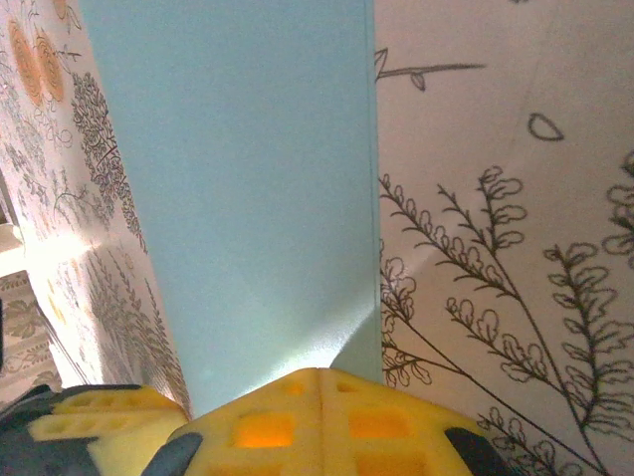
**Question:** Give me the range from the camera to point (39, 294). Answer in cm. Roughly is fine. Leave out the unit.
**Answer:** 50

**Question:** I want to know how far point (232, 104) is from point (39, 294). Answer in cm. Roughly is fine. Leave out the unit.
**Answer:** 55

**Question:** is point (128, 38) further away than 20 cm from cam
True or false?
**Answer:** False

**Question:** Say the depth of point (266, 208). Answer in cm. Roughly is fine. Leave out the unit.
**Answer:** 9

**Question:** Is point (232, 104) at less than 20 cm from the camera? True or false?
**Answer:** True

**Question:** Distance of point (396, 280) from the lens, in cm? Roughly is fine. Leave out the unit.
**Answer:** 7

